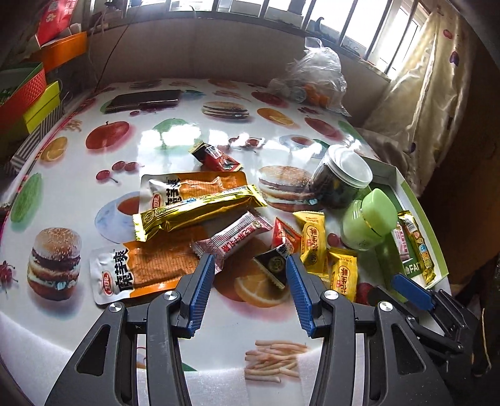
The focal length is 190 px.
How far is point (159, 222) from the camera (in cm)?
15.3
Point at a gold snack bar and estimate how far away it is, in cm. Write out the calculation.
Position in the image: (184, 213)
Edge pixels: (194, 197), (201, 221)
Apparent size = √((201 - 194)² + (221 - 197)²) = 25 px
Real size ≈ 2.3 cm
Distance from the camera = focal length · real size / apparent size = 190 · 2.3 / 25 = 17.5 cm
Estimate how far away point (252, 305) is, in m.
0.150
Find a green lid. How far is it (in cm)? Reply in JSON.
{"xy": [379, 212], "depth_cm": 16.2}
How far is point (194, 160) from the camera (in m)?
0.237
